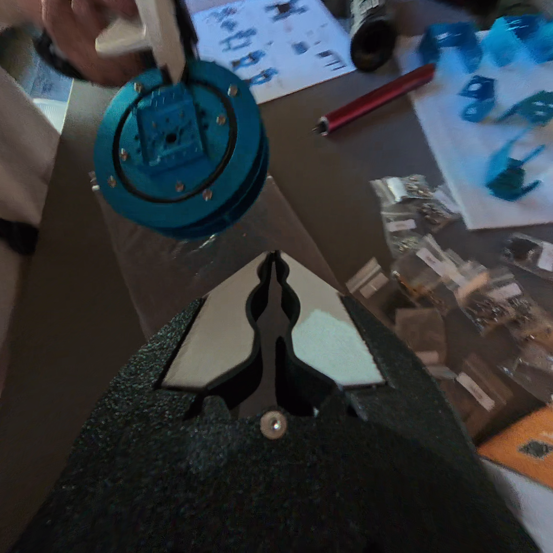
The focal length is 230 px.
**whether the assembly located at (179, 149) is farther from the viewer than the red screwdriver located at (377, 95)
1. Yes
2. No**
2.

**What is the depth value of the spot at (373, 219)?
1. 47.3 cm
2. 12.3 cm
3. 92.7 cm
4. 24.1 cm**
4.

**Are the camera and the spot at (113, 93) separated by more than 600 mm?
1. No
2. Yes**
1.

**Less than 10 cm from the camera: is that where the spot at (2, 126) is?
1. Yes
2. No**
2.

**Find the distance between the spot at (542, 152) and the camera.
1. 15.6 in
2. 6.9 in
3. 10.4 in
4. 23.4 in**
3.

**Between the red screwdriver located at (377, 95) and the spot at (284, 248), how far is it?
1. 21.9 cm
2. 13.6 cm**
1.

